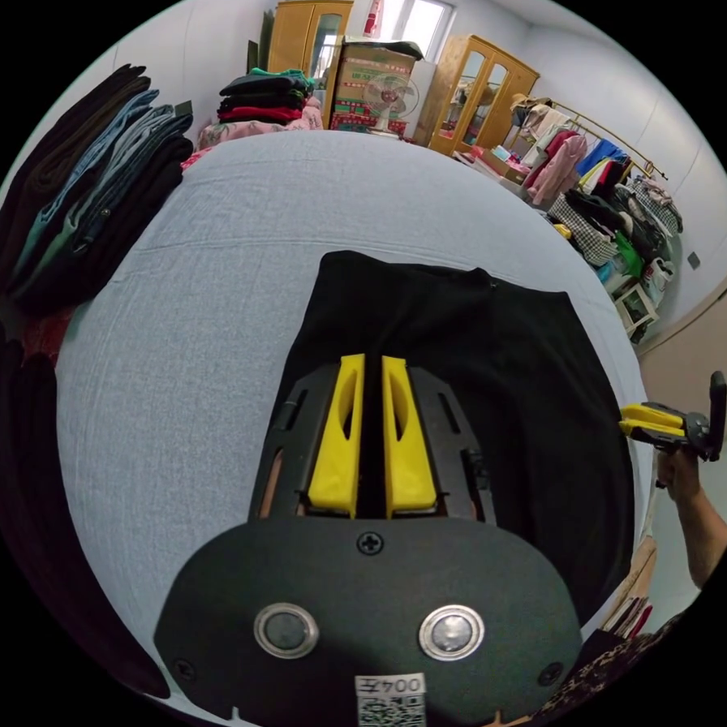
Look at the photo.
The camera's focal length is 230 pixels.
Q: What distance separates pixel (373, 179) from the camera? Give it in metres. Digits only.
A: 0.333
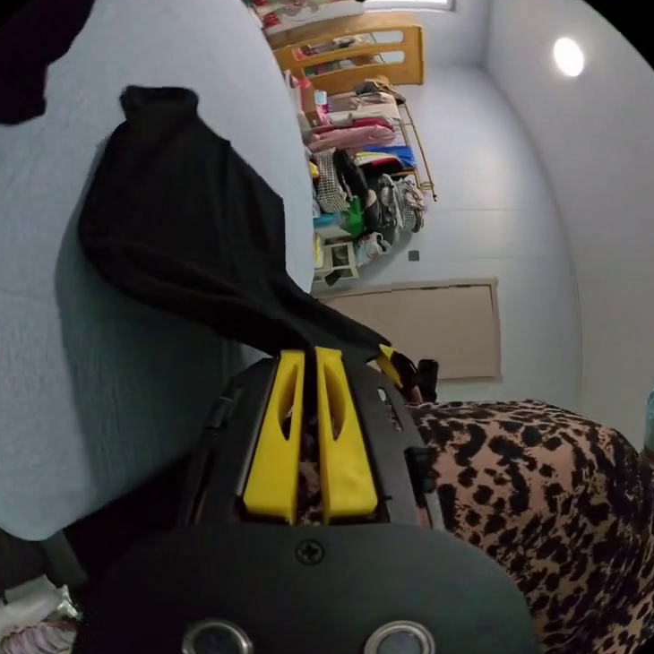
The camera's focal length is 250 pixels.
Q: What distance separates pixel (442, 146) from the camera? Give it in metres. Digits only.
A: 2.671
